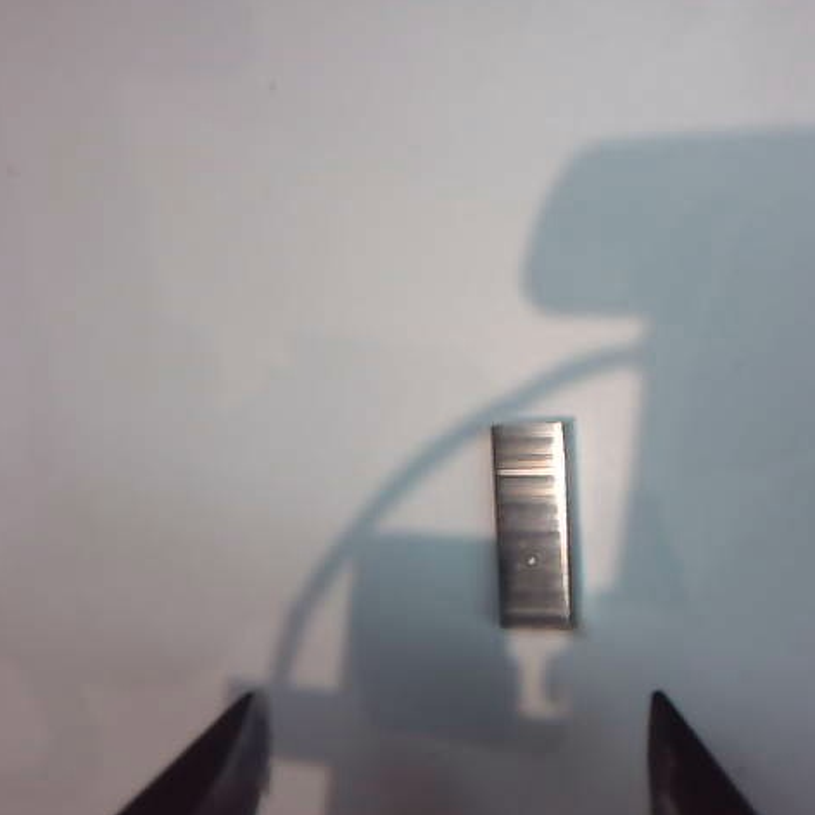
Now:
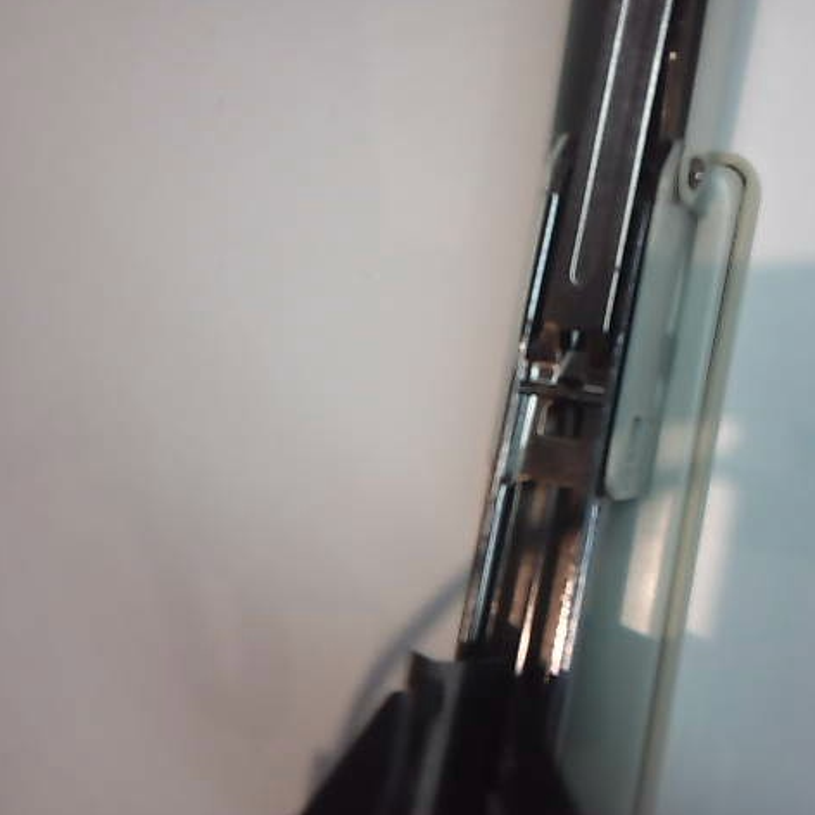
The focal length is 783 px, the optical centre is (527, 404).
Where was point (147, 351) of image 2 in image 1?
out of view
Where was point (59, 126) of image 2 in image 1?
out of view
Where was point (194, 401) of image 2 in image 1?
out of view
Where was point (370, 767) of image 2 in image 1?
on the gripper
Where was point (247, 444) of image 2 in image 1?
out of view
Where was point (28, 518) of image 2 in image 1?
out of view
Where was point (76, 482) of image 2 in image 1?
out of view
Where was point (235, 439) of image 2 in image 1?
out of view
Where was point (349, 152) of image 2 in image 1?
out of view
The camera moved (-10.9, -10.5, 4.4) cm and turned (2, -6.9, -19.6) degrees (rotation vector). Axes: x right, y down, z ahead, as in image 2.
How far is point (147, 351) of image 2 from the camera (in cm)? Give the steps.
Same point in image 1: out of view, so can't triangulate
Depth by eye ≈ 17.7 cm
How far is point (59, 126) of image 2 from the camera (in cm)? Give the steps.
Same point in image 1: out of view, so can't triangulate
Depth by eye ≈ 19.2 cm
